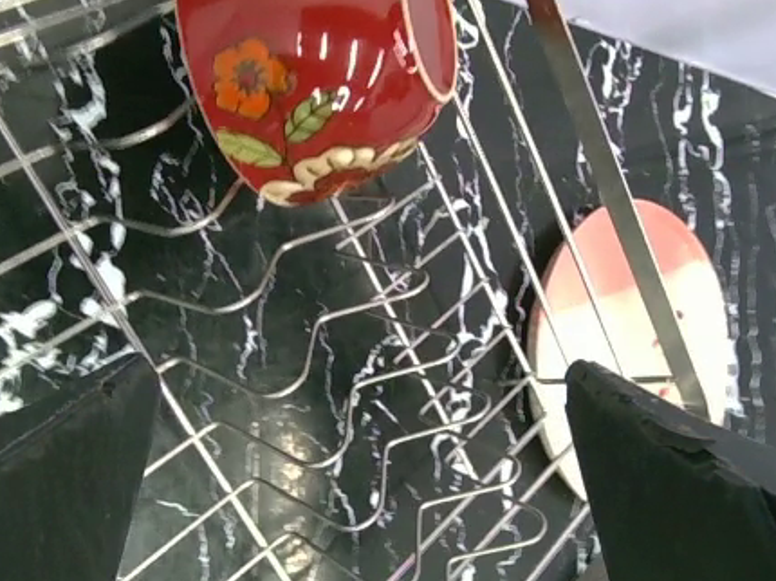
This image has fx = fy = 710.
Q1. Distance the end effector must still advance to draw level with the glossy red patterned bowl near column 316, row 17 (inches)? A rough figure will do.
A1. about 5 inches

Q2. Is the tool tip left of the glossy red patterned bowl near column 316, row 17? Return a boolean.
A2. false

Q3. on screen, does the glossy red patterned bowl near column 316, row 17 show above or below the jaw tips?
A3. above

